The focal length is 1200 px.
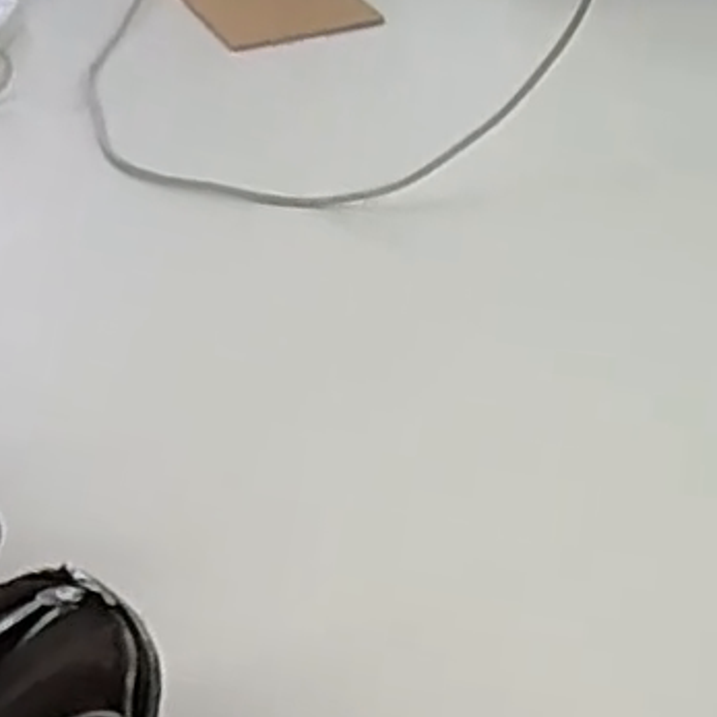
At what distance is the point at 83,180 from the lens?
1.173 m

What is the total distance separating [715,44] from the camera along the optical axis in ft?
4.523

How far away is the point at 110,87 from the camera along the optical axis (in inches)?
49.27

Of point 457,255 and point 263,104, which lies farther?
point 263,104

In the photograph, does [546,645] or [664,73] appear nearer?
[546,645]

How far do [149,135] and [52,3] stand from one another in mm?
319

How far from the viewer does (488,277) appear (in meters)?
1.021

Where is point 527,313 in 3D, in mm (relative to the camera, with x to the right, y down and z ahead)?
(142, -38, 998)

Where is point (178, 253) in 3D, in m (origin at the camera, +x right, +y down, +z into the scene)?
(-0.166, -0.098, 1.119)

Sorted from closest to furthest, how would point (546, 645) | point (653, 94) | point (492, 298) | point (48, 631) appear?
point (48, 631) < point (546, 645) < point (492, 298) < point (653, 94)

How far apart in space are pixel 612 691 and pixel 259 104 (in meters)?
0.710

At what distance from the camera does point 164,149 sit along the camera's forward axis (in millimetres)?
1178

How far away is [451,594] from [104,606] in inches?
15.61

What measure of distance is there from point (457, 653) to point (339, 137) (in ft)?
1.796

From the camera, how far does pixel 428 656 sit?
2.788 ft

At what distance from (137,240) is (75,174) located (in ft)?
0.362

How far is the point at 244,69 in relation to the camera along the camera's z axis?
1305mm

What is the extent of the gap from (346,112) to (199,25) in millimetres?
280

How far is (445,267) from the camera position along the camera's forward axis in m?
1.041

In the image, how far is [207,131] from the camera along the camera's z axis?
1.202m

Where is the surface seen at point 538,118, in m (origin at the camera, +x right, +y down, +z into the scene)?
(0.156, -0.208, 1.028)

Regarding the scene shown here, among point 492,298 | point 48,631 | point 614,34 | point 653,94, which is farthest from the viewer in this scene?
point 614,34

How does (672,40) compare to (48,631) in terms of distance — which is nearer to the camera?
(48,631)
